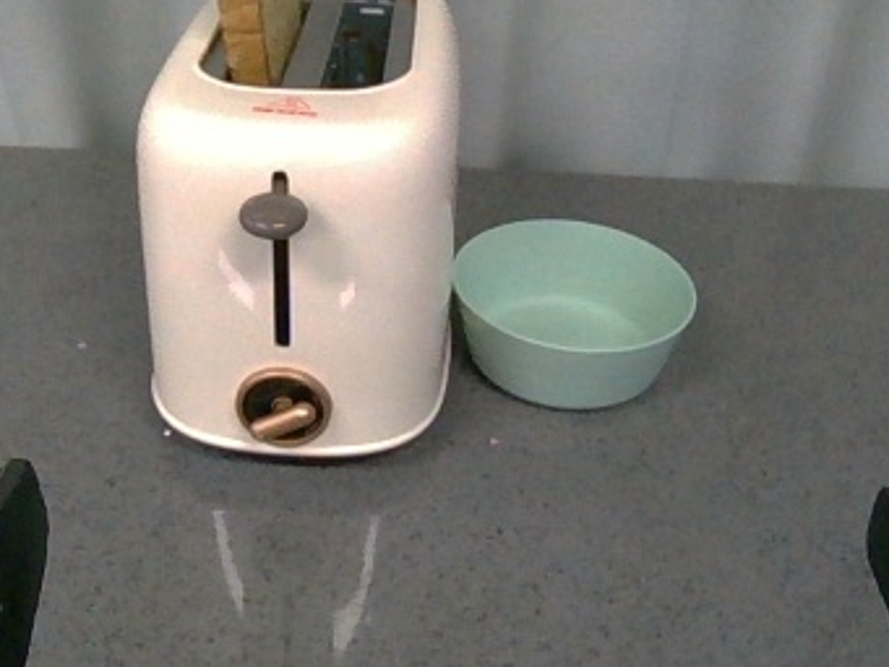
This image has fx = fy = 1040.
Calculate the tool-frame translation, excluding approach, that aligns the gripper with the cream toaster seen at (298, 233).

3.0 cm left, then 10.7 cm down

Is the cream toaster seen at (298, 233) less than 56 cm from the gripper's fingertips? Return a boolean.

True

